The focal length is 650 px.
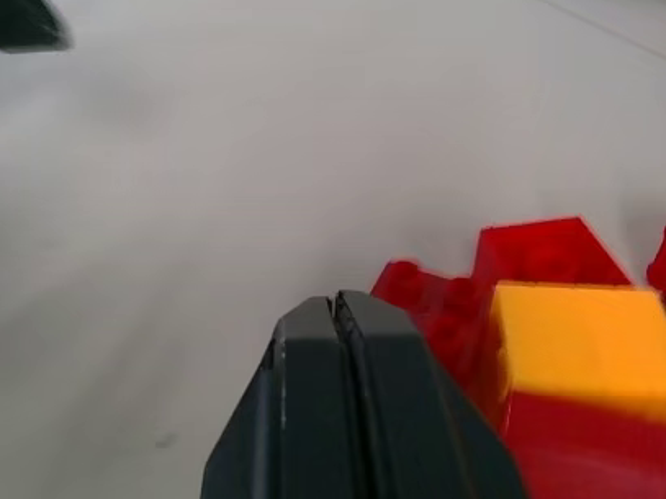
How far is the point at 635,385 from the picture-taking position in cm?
12.6

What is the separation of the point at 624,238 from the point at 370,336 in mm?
164

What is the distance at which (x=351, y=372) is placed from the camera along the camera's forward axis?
7.2 centimetres

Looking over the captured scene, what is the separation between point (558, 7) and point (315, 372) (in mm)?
343

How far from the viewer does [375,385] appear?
0.220 ft

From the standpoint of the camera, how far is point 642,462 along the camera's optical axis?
11.4 centimetres

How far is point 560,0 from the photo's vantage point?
36.3 centimetres

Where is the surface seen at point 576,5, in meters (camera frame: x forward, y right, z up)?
(0.356, 0.131, 0.132)

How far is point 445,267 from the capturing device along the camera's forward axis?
0.667ft

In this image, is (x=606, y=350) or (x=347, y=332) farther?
(x=606, y=350)

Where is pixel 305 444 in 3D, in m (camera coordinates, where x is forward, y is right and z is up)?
(0.061, -0.003, -0.018)

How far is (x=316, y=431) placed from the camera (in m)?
0.062

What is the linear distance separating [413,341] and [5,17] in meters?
0.174

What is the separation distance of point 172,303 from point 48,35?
0.088m

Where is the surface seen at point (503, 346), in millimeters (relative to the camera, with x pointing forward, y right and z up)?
(136, 35, -20)

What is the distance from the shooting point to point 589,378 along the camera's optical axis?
0.128 m

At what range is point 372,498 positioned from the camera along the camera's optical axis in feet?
0.193

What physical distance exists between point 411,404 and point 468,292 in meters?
0.100

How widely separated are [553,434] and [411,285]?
0.056 meters
